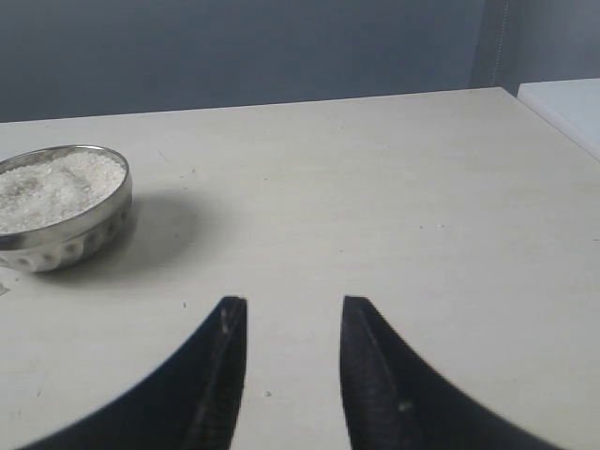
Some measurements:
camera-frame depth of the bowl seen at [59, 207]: 15 in.
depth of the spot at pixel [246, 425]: 11 in.
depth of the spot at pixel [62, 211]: 15 in.
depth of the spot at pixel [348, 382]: 4 in.
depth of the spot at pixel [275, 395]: 12 in.
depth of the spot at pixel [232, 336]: 4 in.
